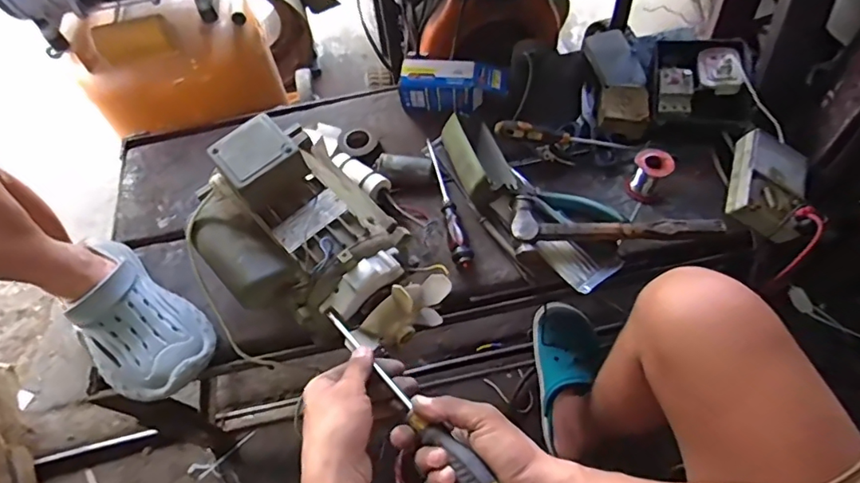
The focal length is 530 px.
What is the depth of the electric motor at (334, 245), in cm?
59.7
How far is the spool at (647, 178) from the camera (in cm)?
74.9
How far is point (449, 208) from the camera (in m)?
0.750
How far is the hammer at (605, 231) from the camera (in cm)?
72.1
